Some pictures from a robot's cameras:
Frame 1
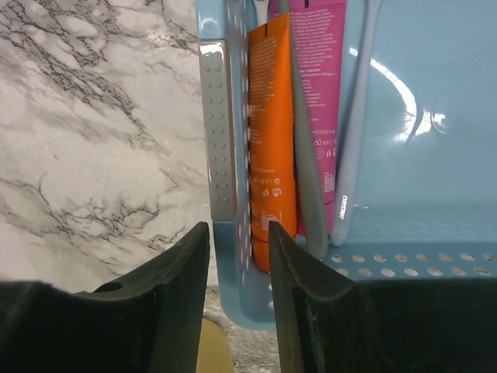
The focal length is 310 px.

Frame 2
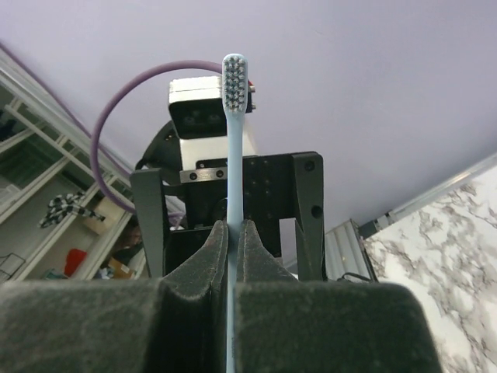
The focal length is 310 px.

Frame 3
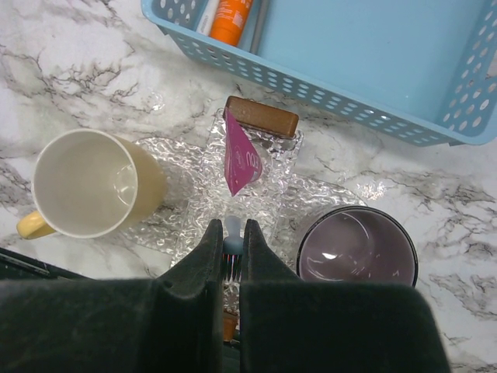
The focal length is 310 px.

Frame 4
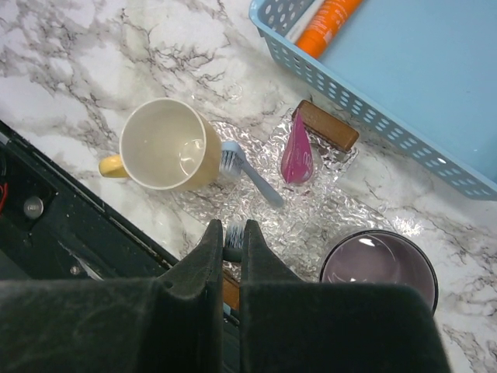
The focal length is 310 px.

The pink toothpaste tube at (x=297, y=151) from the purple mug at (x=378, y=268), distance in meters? Approximately 0.185 m.
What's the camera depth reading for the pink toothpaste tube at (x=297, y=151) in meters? It's roughly 0.202 m from the lens.
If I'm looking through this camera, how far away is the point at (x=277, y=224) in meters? Maybe 0.343 m.
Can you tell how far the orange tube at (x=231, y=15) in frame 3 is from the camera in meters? I'd say 0.289 m.
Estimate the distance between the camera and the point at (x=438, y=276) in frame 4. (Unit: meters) 0.310 m or so.
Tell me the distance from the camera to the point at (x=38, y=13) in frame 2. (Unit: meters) It's roughly 0.502 m from the lens.
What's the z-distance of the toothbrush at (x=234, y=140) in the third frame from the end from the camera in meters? Roughly 0.128 m.
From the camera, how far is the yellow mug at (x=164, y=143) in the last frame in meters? Maybe 0.317 m.
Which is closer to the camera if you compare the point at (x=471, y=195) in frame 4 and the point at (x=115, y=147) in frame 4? The point at (x=471, y=195) in frame 4 is closer to the camera.
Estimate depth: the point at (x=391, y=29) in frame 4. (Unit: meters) About 0.329 m.
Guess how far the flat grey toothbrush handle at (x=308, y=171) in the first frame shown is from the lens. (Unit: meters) 0.183 m from the camera.
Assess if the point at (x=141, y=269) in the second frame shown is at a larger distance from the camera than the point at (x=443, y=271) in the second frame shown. Yep
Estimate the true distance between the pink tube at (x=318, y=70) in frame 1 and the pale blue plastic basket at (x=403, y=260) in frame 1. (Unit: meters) Around 0.142 m.
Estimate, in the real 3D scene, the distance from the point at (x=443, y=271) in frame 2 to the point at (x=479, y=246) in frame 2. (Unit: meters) Best guess: 0.069 m.
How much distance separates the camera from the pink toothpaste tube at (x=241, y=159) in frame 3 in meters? About 0.179 m.
